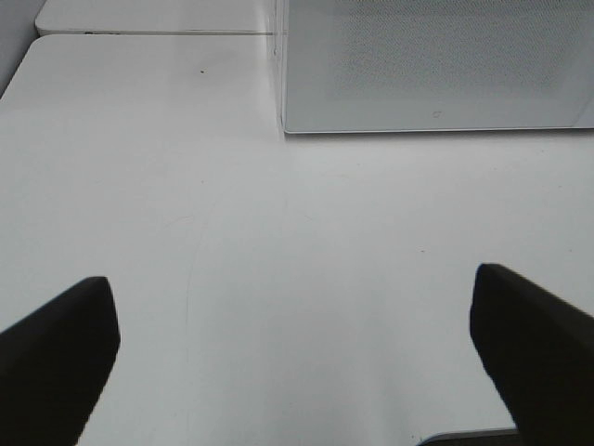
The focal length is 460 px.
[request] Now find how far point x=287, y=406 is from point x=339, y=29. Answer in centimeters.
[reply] 34.3
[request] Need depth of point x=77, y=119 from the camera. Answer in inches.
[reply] 22.1
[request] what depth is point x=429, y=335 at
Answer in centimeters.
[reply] 39.7
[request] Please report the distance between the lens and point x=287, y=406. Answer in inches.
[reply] 14.0
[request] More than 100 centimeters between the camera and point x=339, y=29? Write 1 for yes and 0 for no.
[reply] 0
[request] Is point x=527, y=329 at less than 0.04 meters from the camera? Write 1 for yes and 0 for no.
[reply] 0
